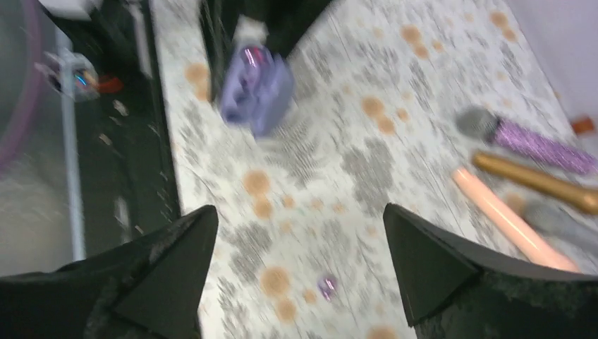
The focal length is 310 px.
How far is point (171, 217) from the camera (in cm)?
44.1
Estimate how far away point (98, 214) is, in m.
0.429
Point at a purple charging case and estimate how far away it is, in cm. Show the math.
Position in the image: (258, 87)
Opposite edges: (246, 124), (270, 53)
Span in the image = sqrt((270 - 246)^2 + (124 - 53)^2) = 75 px
Actual span: about 5.6 cm
Distance = focal length * actual span / span in the image = 310 * 5.6 / 75 = 23.1 cm
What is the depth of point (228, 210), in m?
0.453
